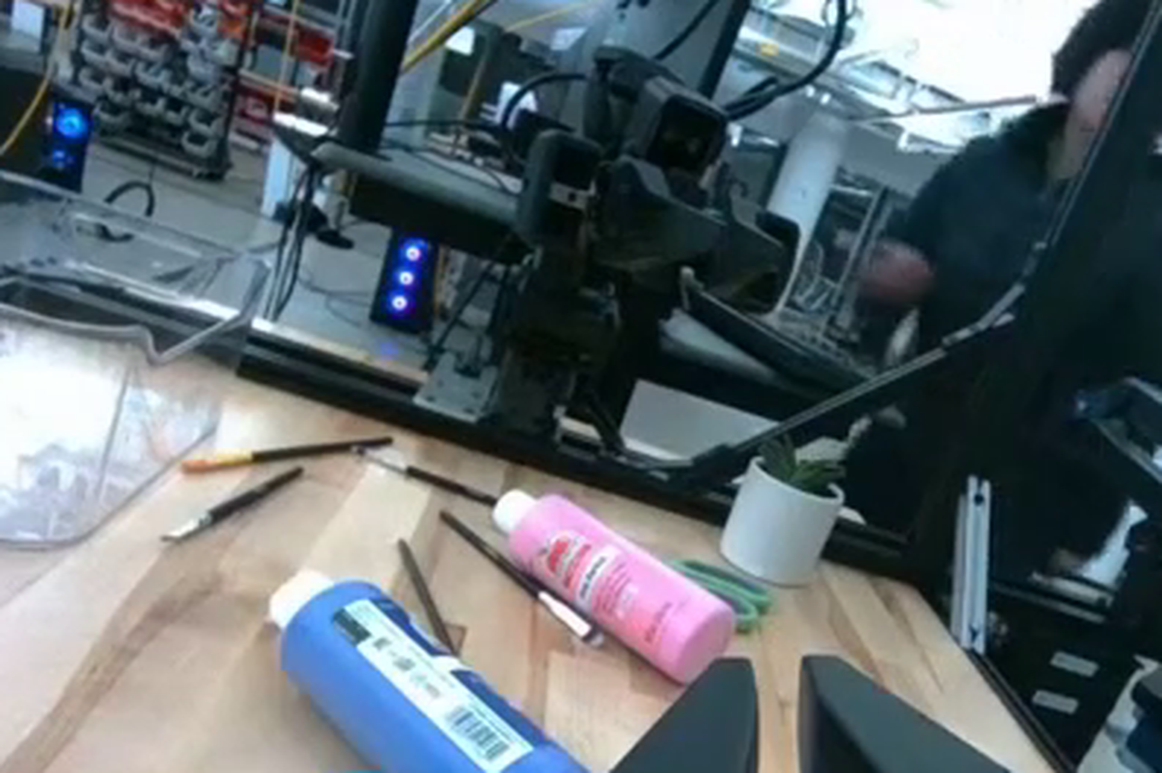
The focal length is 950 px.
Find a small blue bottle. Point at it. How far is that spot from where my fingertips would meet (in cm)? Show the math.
Where the fingertips would meet: pixel (780, 694), depth ≈ 11.0 cm
Small blue bottle: pixel (472, 765), depth ≈ 31.6 cm
Forward = object depth - fingertip depth = 31.6 - 11.0 = 20.6 cm
Right of the fingertips ≈ -8.4 cm
Down from the fingertips ≈ 6.0 cm
Distance = sqrt(forward^2 + right^2 + down^2) = sqrt(20.6^2 + (-8.4)^2 + 6.0^2) = 23.0 cm
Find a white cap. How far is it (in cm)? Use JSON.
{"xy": [519, 502], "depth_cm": 57.0}
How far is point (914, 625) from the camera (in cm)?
73.0
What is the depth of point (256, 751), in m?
0.343
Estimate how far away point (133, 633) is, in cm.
37.9
